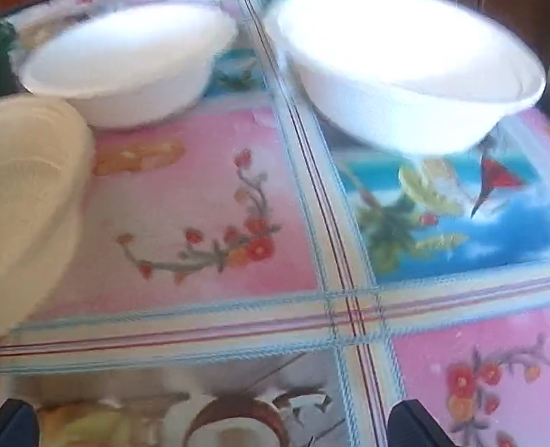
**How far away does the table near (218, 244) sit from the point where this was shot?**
That's 18.1 centimeters.

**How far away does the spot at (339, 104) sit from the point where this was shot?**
That's 20.3 centimeters.

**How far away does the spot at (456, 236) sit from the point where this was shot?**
That's 18.3 centimeters.

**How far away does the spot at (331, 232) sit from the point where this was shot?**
That's 18.4 centimeters.

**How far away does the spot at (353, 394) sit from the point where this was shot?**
That's 13.5 centimeters.

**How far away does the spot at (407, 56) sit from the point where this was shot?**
That's 24.4 centimeters.

